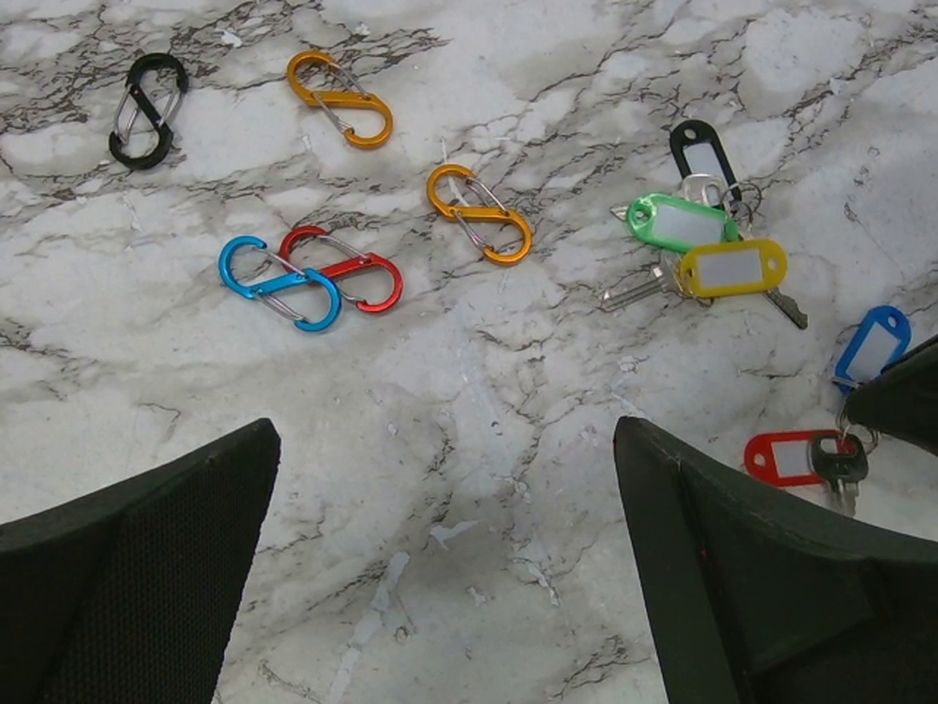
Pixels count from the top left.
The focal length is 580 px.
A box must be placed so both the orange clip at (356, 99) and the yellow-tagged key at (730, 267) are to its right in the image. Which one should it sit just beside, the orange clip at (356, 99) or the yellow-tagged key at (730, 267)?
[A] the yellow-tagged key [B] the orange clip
[B] the orange clip
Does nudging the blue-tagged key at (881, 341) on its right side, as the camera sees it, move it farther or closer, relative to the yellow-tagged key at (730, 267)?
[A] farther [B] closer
[B] closer
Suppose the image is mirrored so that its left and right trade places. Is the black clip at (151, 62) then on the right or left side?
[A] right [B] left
[A] right
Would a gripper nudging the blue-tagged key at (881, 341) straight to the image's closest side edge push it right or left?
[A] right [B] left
[A] right
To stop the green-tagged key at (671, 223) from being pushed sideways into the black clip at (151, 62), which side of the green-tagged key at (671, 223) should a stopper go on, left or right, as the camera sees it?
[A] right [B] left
[B] left
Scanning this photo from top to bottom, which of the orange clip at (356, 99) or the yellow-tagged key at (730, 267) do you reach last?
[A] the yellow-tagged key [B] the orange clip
[A] the yellow-tagged key
